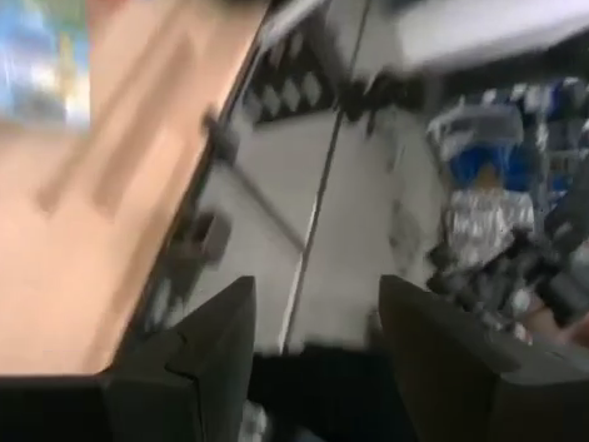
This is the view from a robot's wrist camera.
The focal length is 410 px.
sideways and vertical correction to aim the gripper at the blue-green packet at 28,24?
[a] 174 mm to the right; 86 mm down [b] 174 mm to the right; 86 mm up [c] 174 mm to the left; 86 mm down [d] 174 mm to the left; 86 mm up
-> [d]
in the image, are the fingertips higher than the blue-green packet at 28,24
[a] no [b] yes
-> [a]
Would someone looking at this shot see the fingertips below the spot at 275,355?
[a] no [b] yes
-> [a]
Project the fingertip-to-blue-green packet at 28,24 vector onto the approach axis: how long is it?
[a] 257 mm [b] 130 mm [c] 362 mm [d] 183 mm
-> [d]
